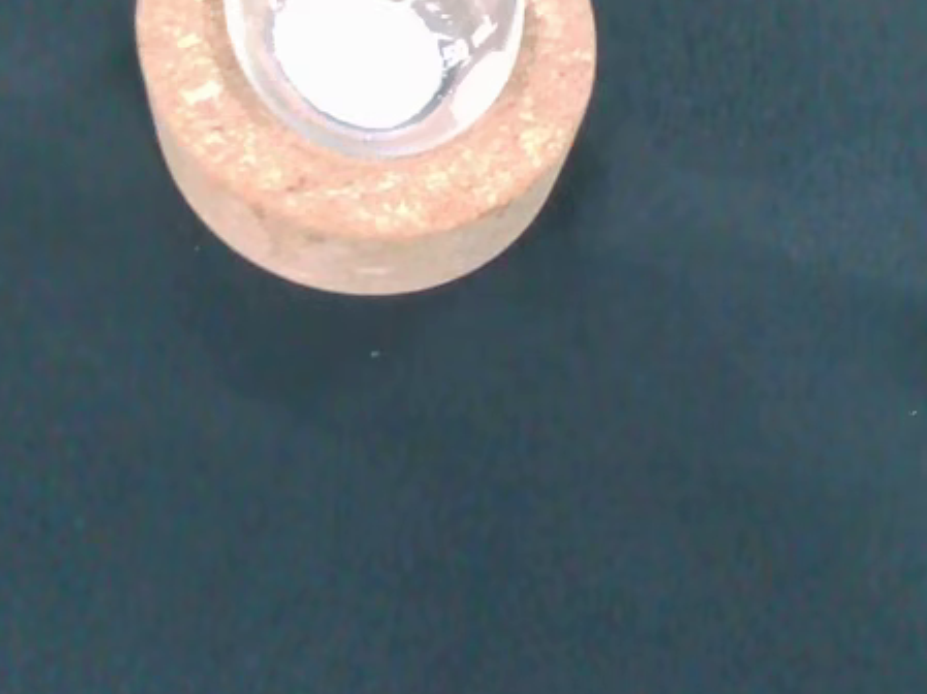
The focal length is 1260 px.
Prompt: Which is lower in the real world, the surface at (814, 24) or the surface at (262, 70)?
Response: The surface at (814, 24).

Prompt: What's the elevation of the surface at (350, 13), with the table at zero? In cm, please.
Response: 4.1 cm.

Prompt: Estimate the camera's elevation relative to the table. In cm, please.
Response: 21.9 cm.

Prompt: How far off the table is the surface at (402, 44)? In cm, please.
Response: 3.7 cm.

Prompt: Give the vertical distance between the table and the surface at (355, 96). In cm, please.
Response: 3.3 cm.

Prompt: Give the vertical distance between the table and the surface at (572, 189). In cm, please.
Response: 0.0 cm.

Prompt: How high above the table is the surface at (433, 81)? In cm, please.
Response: 3.4 cm.

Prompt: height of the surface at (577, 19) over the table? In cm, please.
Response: 2.9 cm.

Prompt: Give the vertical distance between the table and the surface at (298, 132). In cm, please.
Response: 3.0 cm.

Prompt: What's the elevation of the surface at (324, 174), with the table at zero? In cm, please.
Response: 2.9 cm.

